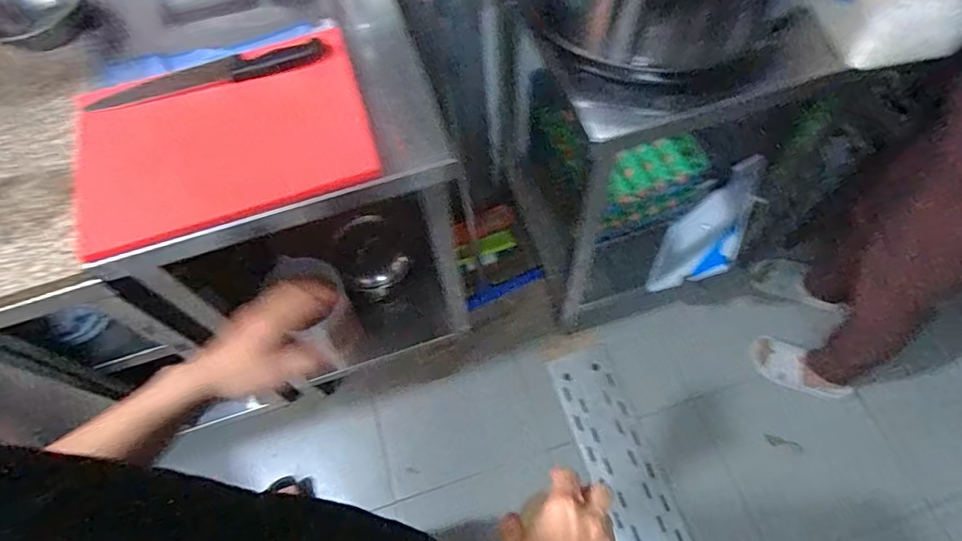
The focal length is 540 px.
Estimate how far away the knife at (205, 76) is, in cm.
77.5
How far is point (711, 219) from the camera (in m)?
1.287
